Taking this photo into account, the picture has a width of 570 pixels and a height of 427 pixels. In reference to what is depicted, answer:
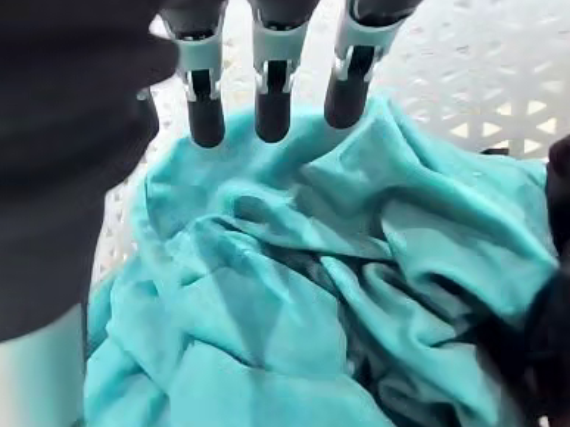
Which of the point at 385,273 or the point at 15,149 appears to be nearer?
the point at 15,149

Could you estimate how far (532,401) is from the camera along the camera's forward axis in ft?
0.626

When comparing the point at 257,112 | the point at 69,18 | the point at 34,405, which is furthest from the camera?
the point at 257,112

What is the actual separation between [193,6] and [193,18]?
1.19 inches

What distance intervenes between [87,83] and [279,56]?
10.6 centimetres

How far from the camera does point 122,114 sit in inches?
2.50

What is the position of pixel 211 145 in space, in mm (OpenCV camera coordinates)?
(-28, -27, 178)

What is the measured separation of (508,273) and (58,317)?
0.564 ft

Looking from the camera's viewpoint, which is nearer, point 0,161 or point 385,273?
point 0,161

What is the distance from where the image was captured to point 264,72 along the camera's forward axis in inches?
6.33

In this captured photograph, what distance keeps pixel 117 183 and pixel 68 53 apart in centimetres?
2.2

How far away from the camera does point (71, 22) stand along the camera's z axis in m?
0.050

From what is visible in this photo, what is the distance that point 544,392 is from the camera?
0.621 ft

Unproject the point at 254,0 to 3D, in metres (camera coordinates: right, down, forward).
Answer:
(-0.009, -0.059, 0.128)

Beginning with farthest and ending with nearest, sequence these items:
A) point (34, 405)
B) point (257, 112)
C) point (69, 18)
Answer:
point (257, 112), point (34, 405), point (69, 18)

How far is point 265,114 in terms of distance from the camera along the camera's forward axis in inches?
6.82

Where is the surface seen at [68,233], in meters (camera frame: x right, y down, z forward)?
(-0.032, 0.003, 0.064)

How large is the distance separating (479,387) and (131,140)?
0.164 metres

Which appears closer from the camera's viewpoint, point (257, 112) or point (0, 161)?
point (0, 161)

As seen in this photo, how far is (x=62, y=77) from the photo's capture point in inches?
2.06

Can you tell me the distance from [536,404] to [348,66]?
140mm

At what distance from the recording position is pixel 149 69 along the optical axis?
6.5cm

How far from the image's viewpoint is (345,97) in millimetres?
166
